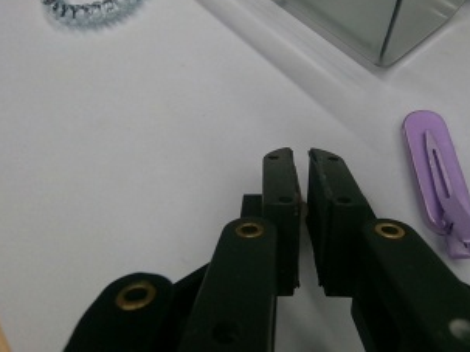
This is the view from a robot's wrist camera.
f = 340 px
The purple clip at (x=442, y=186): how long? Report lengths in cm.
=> 5.1 cm.
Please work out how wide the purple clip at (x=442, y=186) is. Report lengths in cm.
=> 1.5 cm.
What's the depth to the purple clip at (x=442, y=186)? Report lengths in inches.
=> 4.2 in.
